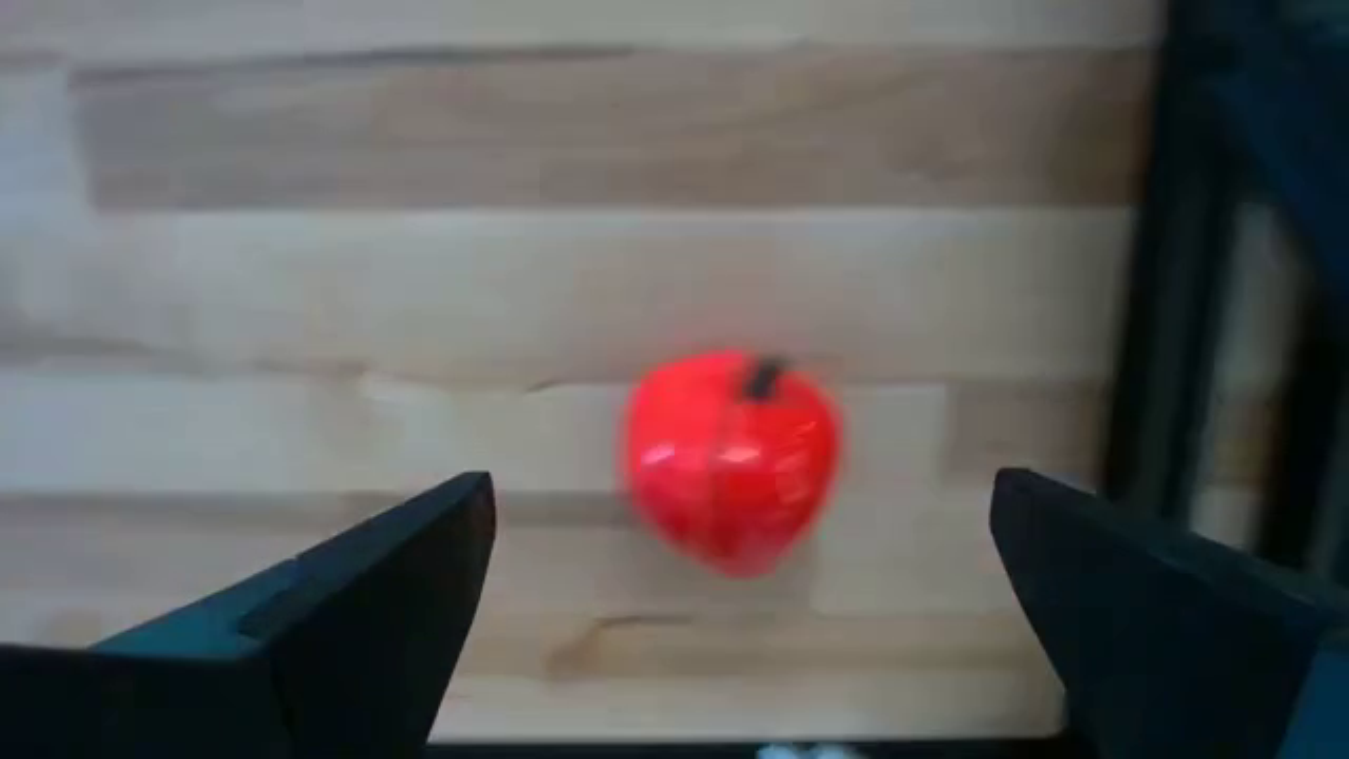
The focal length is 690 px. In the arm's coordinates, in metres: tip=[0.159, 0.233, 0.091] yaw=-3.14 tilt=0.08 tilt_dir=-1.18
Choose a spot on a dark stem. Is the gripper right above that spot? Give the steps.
Dark stem: at (764, 378)
Going straight down, the gripper lands at: (732, 381)
Error right in the picture ≈ 0.008 m
Error up in the picture ≈ 0.001 m
Picture right, in the arm's axes = (cos(yaw), sin(yaw)) = (cos(-3.14), sin(-3.14)) = (-1.000, -0.002)
Picture up, in the arm's axes = (-sin(yaw), cos(yaw)) = (0.002, -1.000)
Move = error right * picture right + error up * picture up = 0.008 * (-1.000, -0.002) + 0.001 * (0.002, -1.000) = (-0.008, -0.001) m
Goal = tip + move = (0.159, 0.233) + (-0.008, -0.001) = (0.151, 0.232) m
Length of the move = sqrt((-0.008)^2 + (-0.001)^2) = 0.008 m
Lined up (within 0.02 m)? 0.008 < 0.02, so yes
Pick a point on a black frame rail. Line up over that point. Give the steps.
Black frame rail: at (1202, 317)
Going straight down, the gripper lands at: (732, 381)
Error right in the picture ≈ 0.141 m
Error up in the picture ≈ 0.012 m
Picture right, in the arm's axes = (cos(yaw), sin(yaw)) = (cos(-3.14), sin(-3.14)) = (-1.000, -0.002)
Picture up, in the arm's axes = (-sin(yaw), cos(yaw)) = (0.002, -1.000)
Move = error right * picture right + error up * picture up = 0.141 * (-1.000, -0.002) + 0.012 * (0.002, -1.000) = (-0.141, -0.012) m
Goal = tip + move = (0.159, 0.233) + (-0.141, -0.012) = (0.018, 0.221) m
Length of the move = sqrt((-0.141)^2 + (-0.012)^2) = 0.142 m
Already lined up (within 0.02 m)? 0.142 >= 0.02, so no
